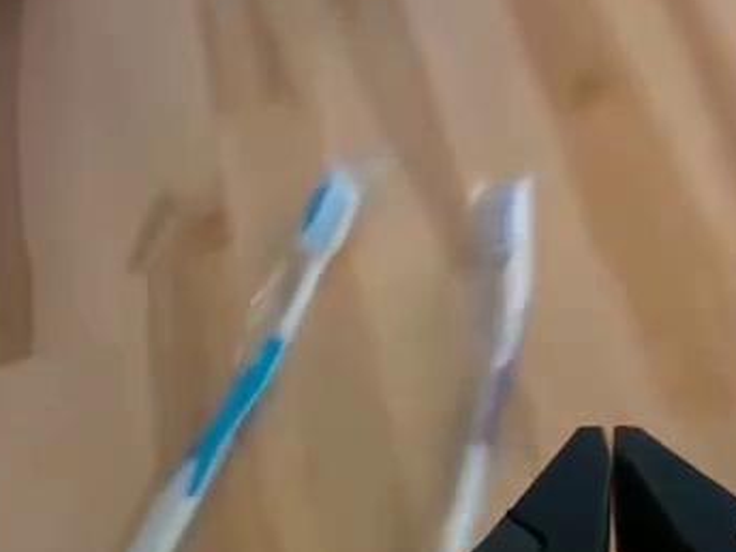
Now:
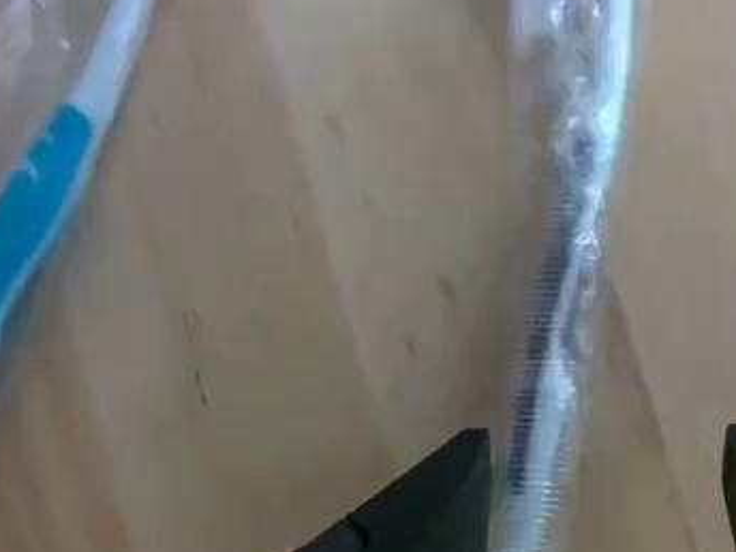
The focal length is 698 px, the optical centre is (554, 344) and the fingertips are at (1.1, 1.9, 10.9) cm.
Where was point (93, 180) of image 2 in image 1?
[279, 369]
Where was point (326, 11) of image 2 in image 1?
[393, 287]
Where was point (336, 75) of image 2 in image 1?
[395, 316]
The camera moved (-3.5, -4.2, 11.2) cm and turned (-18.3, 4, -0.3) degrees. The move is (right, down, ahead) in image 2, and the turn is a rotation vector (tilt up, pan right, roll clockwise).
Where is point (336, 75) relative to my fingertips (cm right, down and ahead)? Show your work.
Same point in image 1: (395, 316)
Lens distortion: small
With the camera's turn undone = (395, 316) rotated by (18.3, -4, 0.3) degrees = (330, 78)
Disparity in x = 330 - 336 = -6 px, too small to triangulate
Depth ≈ 12.0 cm
Right of the camera = (x - centre x) · depth / focal length = (336 - 554) · 12.0 / 698 = -3.7 cm
Down from the camera = (y - centre y) · depth / focal length = (75 - 344) · 12.0 / 698 = -4.6 cm
From the fingertips = (right, down, depth) - fingertips = (-3.7, -4.6, 12.0) - (1.1, 1.9, 10.9) = (-4.8, -6.5, 1.1) cm
If I closed now, would that point be between the fingertips? no
